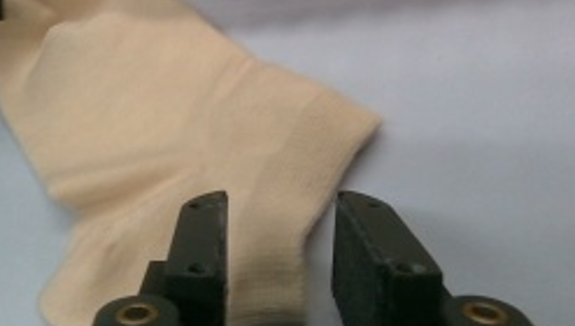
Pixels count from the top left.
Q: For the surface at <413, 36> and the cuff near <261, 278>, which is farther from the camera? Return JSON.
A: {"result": "surface at <413, 36>"}
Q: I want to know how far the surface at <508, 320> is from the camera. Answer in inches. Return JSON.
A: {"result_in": 2.6}
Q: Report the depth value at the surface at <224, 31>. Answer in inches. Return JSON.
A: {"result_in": 7.5}
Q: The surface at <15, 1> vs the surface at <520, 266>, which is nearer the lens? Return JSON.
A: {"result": "surface at <520, 266>"}
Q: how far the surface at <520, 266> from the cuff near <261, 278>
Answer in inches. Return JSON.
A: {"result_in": 2.1}
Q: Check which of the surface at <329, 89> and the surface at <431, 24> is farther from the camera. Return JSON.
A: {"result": "surface at <431, 24>"}
